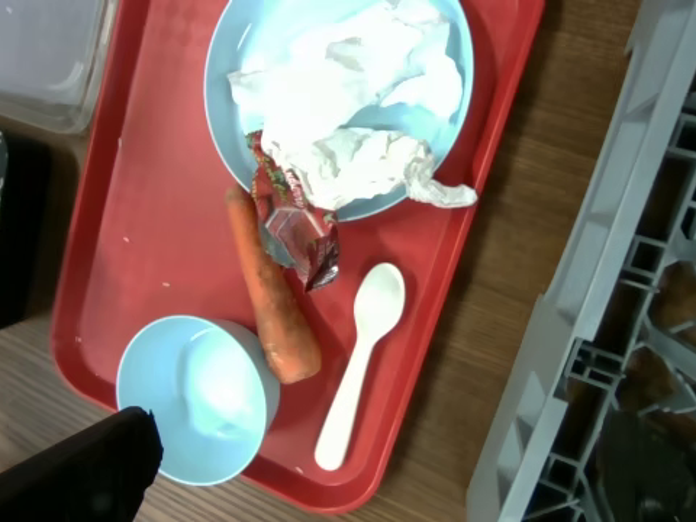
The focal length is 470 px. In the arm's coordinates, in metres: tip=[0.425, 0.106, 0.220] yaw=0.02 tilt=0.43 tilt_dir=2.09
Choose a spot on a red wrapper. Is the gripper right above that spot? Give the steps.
Red wrapper: pixel (300, 225)
Where the gripper would land: (448, 298)
Gap right in the picture ≈ -0.094 m
Gap up in the picture ≈ 0.047 m
Picture right, in the arm's axes = (cos(yaw), sin(yaw)) = (cos(0.02), sin(0.02)) = (1.000, 0.020)
Picture up, in the arm's axes = (-sin(yaw), cos(yaw)) = (-0.020, 1.000)
Move = gap right * picture right + gap up * picture up = -0.094 * (1.000, 0.020) + 0.047 * (-0.020, 1.000) = (-0.095, 0.045) m
Goal = tip + move = (0.425, 0.106) + (-0.095, 0.045) = (0.330, 0.151) m
Length of the move = sqrt((-0.095)^2 + 0.045^2) = 0.105 m
Lined up (within 0.02 m)? 0.105 >= 0.02, so no
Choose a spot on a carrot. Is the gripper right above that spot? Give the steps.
Carrot: pixel (287, 340)
Where the gripper would land: (448, 298)
Gap right in the picture ≈ -0.104 m
Gap up in the picture ≈ -0.029 m
Picture right, in the arm's axes = (cos(yaw), sin(yaw)) = (cos(0.02), sin(0.02)) = (1.000, 0.020)
Picture up, in the arm's axes = (-sin(yaw), cos(yaw)) = (-0.020, 1.000)
Move = gap right * picture right + gap up * picture up = -0.104 * (1.000, 0.020) + (-0.029) * (-0.020, 1.000) = (-0.103, -0.031) m
Goal = tip + move = (0.425, 0.106) + (-0.103, -0.031) = (0.322, 0.075) m
Length of the move = sqrt((-0.103)^2 + (-0.031)^2) = 0.108 m
Lined up (within 0.02 m)? 0.108 >= 0.02, so no
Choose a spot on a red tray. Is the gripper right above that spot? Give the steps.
Red tray: pixel (150, 258)
Where the gripper would land: (448, 298)
Gap right in the picture ≈ -0.238 m
Gap up in the picture ≈ 0.021 m
Picture right, in the arm's axes = (cos(yaw), sin(yaw)) = (cos(0.02), sin(0.02)) = (1.000, 0.020)
Picture up, in the arm's axes = (-sin(yaw), cos(yaw)) = (-0.020, 1.000)
Move = gap right * picture right + gap up * picture up = -0.238 * (1.000, 0.020) + 0.021 * (-0.020, 1.000) = (-0.238, 0.016) m
Goal = tip + move = (0.425, 0.106) + (-0.238, 0.016) = (0.187, 0.122) m
Length of the move = sqrt((-0.238)^2 + 0.016^2) = 0.239 m
Lined up (within 0.02 m)? 0.239 >= 0.02, so no
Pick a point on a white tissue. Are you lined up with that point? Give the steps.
White tissue: pixel (361, 161)
Where the gripper would land: (448, 298)
Gap right in the picture ≈ -0.052 m
Gap up in the picture ≈ 0.085 m
Picture right, in the arm's axes = (cos(yaw), sin(yaw)) = (cos(0.02), sin(0.02)) = (1.000, 0.020)
Picture up, in the arm's axes = (-sin(yaw), cos(yaw)) = (-0.020, 1.000)
Move = gap right * picture right + gap up * picture up = -0.052 * (1.000, 0.020) + 0.085 * (-0.020, 1.000) = (-0.054, 0.084) m
Goal = tip + move = (0.425, 0.106) + (-0.054, 0.084) = (0.371, 0.190) m
Length of the move = sqrt((-0.054)^2 + 0.084^2) = 0.100 m
Lined up (within 0.02 m)? 0.100 >= 0.02, so no
